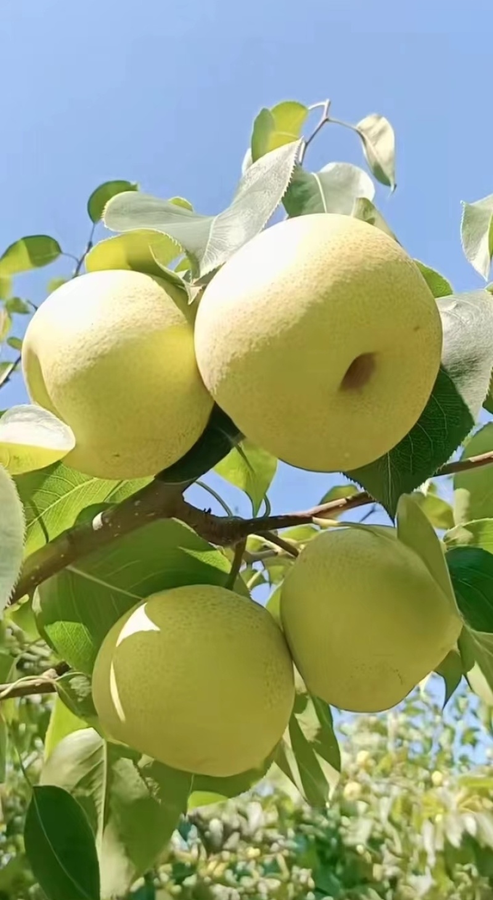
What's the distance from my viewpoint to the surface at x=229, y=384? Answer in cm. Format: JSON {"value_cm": 44.3}
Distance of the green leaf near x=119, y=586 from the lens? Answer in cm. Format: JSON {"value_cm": 56.7}
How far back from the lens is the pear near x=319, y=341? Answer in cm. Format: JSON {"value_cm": 43.3}
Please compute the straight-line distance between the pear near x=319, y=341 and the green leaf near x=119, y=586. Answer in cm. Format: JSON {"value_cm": 18.1}
